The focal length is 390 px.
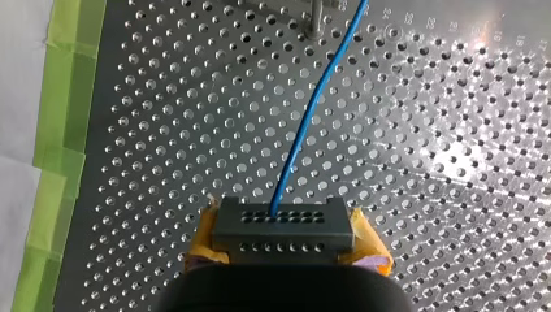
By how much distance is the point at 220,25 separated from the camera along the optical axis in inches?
14.22

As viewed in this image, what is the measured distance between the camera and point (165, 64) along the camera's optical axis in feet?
1.208

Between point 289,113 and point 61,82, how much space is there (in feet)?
0.721

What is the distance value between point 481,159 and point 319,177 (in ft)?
0.490

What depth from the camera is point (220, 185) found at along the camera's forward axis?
380 mm

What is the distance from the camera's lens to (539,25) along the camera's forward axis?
345 millimetres

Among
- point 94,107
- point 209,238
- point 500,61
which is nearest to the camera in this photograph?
point 209,238

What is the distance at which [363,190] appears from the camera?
0.371 metres

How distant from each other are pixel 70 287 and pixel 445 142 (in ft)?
1.296

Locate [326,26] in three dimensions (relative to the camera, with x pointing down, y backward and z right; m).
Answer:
(-0.127, -0.356, 0.045)

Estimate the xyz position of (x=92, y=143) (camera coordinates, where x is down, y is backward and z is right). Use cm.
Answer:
(-2.3, -38.1, -17.9)

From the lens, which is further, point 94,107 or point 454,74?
point 94,107

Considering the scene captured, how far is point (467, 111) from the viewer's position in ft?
1.173

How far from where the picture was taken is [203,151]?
376 mm

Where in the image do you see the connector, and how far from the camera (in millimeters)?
(283, 225), 121 millimeters

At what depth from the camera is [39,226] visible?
0.395 m

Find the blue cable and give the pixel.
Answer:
(306, 122)

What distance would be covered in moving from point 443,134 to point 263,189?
0.575 ft

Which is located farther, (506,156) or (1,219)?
(1,219)
